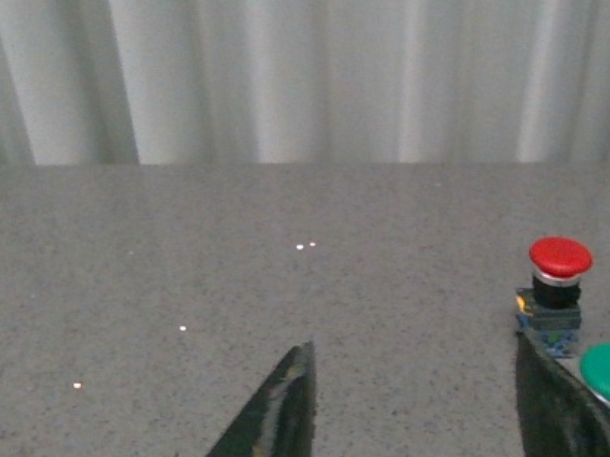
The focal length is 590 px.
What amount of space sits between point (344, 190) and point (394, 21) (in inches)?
7.25

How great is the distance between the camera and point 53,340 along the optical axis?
43.0cm

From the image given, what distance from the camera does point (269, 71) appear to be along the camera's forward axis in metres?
0.641

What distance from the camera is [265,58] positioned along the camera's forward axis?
634mm

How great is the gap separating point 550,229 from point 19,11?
582 millimetres

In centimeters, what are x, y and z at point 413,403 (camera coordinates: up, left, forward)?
(-10.7, -6.7, 35.3)

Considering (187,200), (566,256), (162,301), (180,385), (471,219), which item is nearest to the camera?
(566,256)

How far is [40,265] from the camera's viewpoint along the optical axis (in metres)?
0.522

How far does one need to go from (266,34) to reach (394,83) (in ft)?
0.478

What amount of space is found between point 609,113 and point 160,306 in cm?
53.2

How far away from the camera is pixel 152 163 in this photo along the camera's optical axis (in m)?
0.706

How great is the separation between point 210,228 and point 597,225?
0.362 m

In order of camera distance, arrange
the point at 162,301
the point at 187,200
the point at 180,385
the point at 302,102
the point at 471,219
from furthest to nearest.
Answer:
the point at 302,102 > the point at 187,200 > the point at 471,219 > the point at 162,301 > the point at 180,385

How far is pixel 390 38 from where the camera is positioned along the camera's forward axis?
61.9 cm

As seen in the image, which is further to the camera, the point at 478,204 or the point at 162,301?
the point at 478,204

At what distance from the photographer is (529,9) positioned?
1.953ft

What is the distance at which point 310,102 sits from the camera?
66.8 cm

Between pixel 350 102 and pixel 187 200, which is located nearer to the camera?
pixel 187 200

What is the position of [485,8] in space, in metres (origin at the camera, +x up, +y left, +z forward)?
(0.233, -0.191, 0.606)

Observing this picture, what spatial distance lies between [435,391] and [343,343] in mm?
75

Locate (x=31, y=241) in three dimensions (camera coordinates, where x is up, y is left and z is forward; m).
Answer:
(-0.012, 0.250, 0.559)

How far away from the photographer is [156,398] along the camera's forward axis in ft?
1.225

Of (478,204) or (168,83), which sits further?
(168,83)
